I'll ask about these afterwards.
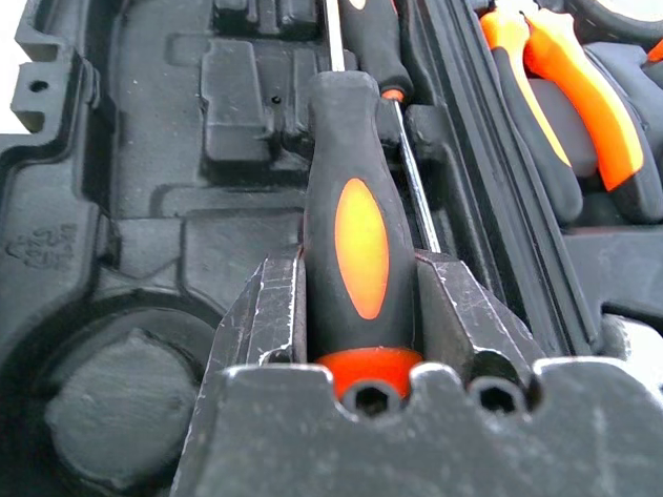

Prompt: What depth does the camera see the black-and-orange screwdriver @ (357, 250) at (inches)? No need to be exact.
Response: 3

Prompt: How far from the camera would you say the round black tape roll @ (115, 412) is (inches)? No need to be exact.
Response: 4

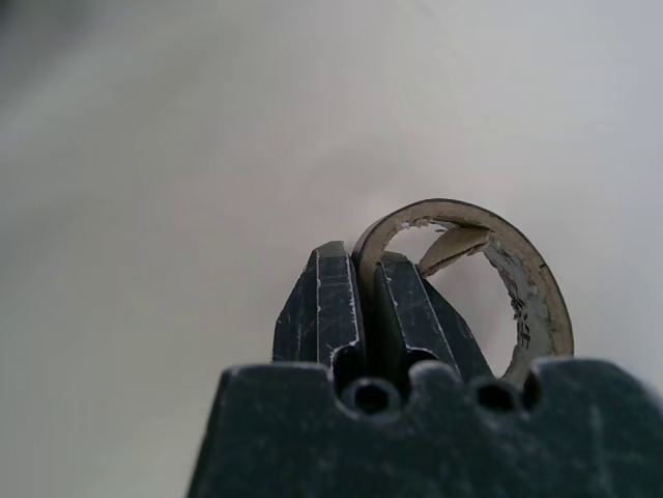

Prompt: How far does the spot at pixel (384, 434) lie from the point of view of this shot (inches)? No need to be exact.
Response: 2

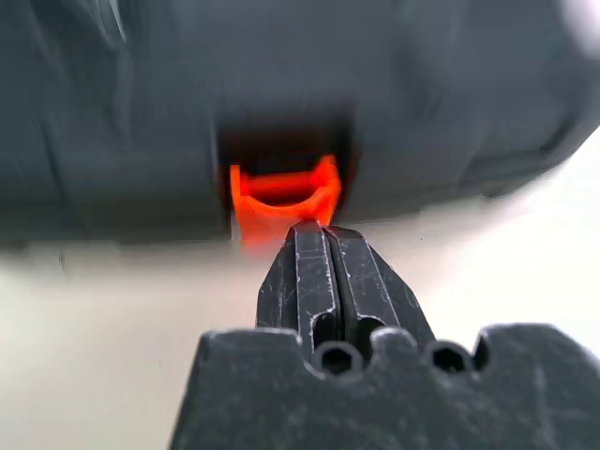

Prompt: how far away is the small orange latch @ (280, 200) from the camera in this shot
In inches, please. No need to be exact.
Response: 4

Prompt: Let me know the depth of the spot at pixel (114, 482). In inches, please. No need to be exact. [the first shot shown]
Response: 4

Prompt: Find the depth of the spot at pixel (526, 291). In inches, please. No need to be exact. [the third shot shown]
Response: 5

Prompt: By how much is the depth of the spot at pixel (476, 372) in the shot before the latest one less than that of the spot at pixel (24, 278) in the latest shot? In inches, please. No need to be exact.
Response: 3

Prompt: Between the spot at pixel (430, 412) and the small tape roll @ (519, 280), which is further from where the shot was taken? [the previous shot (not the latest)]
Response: small tape roll @ (519, 280)

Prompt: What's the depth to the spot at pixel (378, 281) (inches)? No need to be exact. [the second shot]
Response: 3

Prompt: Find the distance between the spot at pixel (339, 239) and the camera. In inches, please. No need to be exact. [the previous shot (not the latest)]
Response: 4

